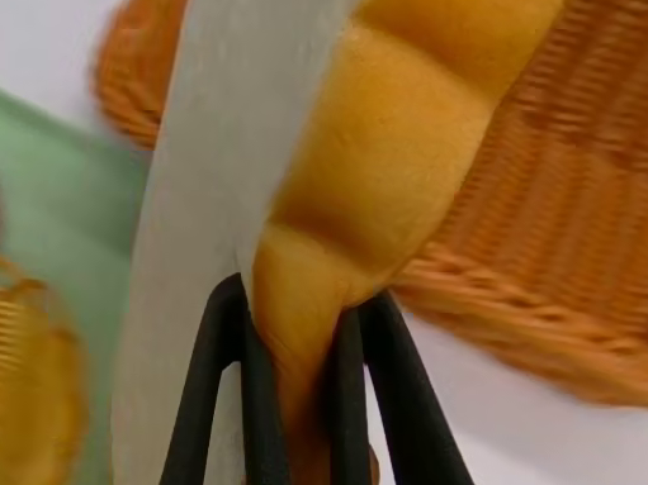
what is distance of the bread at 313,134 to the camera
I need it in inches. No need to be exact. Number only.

4

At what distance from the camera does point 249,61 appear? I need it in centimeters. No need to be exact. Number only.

13

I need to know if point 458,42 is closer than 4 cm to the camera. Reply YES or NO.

NO

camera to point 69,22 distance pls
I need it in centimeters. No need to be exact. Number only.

42

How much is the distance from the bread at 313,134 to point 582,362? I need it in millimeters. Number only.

224

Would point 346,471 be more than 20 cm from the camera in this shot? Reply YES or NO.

NO

